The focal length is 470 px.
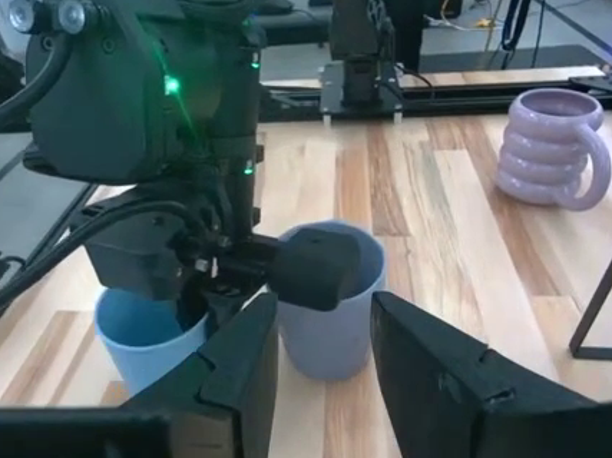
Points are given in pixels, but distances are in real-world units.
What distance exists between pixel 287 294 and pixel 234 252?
0.04 m

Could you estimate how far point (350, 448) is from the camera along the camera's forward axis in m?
0.33

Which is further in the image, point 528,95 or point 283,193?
point 283,193

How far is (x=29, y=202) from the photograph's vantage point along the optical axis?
7.167ft

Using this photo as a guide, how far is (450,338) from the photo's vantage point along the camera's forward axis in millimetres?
80

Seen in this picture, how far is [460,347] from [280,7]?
3.489ft

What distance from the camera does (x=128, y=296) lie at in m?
0.35

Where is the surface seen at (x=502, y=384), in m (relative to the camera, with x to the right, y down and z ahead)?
(0.026, 0.021, 0.064)

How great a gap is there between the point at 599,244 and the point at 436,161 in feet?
0.70

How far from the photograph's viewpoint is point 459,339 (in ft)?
0.26

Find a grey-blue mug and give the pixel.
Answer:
[328,319]

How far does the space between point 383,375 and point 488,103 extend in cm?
70.7

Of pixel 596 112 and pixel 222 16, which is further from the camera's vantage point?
pixel 596 112

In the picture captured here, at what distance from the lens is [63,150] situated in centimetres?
18.5

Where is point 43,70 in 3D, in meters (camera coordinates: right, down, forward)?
(-0.099, -0.060, 0.169)

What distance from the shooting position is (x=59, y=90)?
0.582 ft

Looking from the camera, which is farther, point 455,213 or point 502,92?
point 502,92

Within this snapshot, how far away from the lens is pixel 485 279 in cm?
44.6
